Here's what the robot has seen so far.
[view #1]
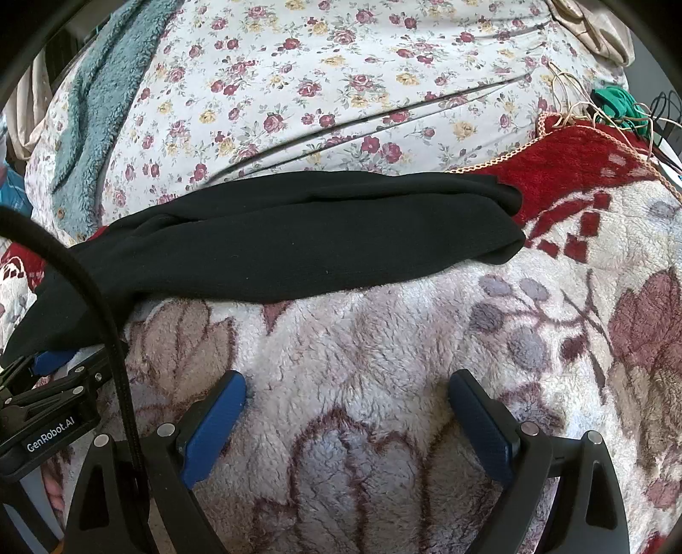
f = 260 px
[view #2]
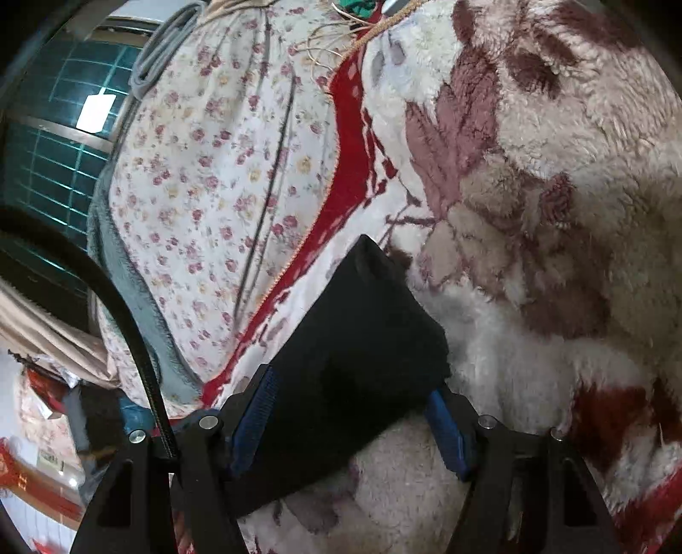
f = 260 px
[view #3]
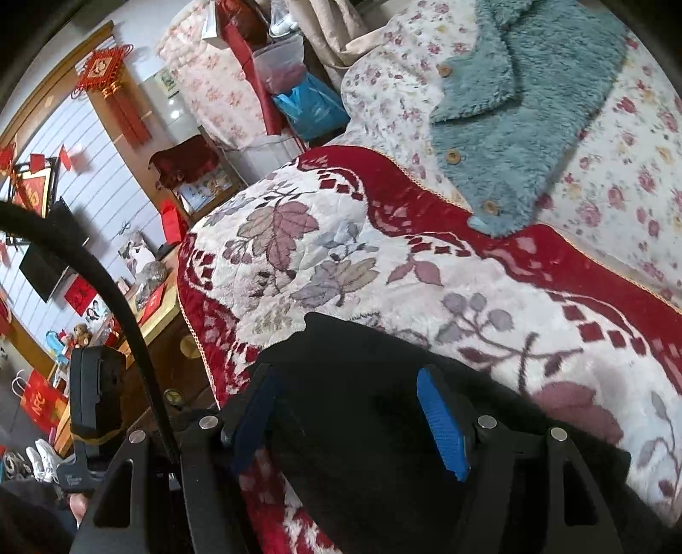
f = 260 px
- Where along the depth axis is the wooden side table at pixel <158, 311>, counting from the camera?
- ~23.7 inches.
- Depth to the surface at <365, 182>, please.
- ~18.4 inches.
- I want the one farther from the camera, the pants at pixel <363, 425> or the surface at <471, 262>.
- The surface at <471, 262>.
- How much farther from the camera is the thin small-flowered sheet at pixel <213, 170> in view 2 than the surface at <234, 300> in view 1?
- 11.4 inches.
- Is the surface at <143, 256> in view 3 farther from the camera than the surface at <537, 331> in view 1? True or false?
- True.
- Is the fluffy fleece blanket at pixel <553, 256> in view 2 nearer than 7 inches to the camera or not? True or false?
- True.
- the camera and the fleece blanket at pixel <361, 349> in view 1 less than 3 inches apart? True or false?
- False.
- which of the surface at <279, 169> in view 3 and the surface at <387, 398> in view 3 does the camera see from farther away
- The surface at <279, 169> in view 3.
